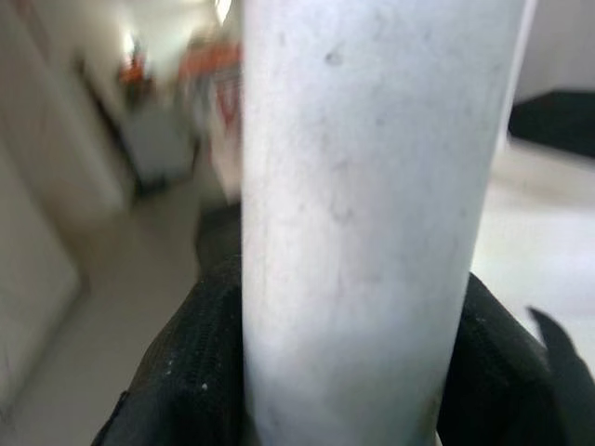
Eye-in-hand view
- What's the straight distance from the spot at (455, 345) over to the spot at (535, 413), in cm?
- 1.4 cm
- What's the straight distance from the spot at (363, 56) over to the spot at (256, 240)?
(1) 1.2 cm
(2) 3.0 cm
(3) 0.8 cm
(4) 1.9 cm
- 2
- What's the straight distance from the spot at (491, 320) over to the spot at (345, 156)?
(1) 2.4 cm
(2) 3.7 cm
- 2
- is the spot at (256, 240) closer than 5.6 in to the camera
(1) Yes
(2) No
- 1
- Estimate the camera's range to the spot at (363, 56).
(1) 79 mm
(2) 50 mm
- 2
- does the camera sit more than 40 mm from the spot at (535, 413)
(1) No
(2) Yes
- 2
